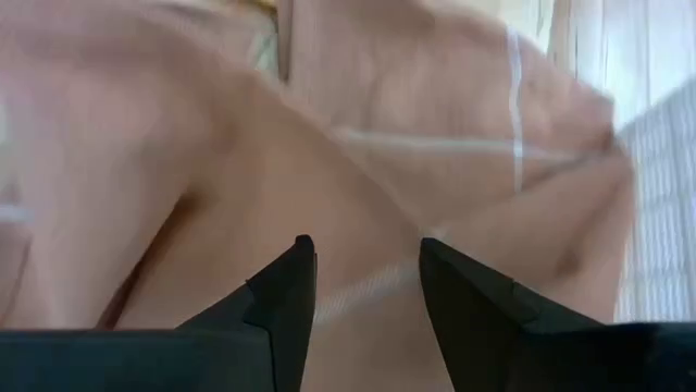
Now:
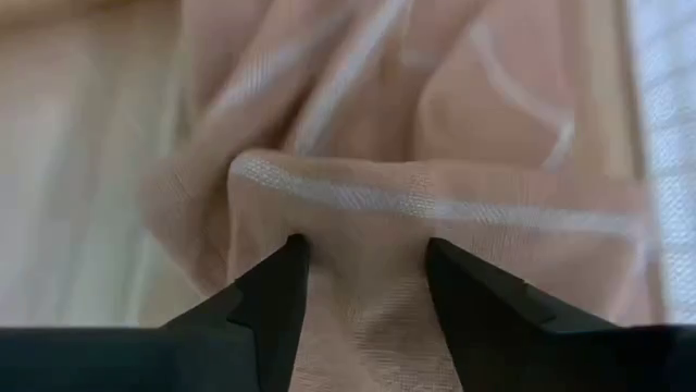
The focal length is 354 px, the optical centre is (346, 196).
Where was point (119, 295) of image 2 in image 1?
out of view
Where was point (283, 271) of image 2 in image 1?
on the gripper
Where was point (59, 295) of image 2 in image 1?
out of view
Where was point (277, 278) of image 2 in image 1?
on the gripper
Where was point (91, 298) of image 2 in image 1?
out of view
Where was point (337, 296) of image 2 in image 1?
out of view
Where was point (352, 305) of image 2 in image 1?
out of view
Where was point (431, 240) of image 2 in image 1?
on the gripper
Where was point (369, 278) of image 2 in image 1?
out of view
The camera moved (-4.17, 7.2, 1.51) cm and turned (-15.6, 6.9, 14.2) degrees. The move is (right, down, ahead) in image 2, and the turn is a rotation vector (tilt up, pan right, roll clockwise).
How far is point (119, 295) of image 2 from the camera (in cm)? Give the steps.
In image 1: out of view, so can't triangulate
Depth ≈ 12.6 cm
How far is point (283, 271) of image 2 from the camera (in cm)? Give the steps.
In image 1: it moves with the camera, so can't triangulate
Depth ≈ 8.0 cm
